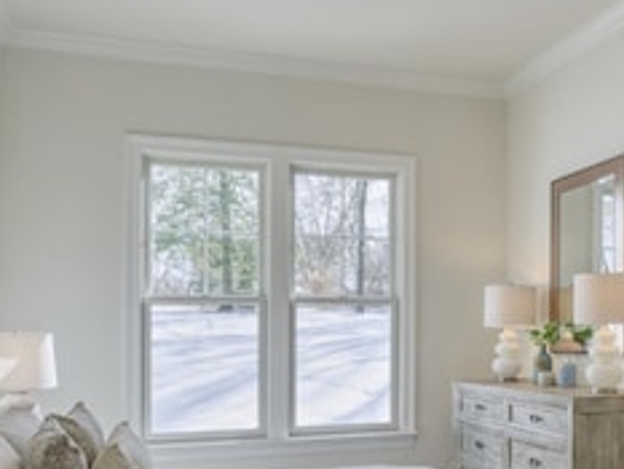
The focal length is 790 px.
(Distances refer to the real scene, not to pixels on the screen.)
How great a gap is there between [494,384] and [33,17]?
3.10m

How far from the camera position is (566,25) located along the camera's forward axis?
4.22 meters

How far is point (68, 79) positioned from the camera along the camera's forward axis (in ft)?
15.3

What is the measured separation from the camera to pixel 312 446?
4.69m

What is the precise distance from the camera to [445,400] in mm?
4899

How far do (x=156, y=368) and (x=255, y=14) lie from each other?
2020 mm

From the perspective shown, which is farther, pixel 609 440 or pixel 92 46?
pixel 92 46

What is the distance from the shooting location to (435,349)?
16.1 feet

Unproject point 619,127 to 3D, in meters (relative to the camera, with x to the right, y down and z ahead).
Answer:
(1.59, -0.54, 3.96)

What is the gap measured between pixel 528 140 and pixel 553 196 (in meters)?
0.50

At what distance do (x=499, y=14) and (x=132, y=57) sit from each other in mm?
2047

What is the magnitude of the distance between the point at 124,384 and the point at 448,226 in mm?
2171

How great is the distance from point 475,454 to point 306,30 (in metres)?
2.49

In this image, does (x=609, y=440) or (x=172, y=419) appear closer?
(x=609, y=440)

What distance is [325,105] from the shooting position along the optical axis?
4964mm

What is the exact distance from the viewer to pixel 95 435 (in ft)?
8.55

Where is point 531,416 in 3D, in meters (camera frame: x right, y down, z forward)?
(1.08, 0.90, 3.71)

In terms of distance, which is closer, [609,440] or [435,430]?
[609,440]

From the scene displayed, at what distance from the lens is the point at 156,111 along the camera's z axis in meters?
4.75

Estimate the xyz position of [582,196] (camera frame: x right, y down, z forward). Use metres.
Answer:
(1.51, -0.20, 4.28)

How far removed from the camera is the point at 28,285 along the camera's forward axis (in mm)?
4498
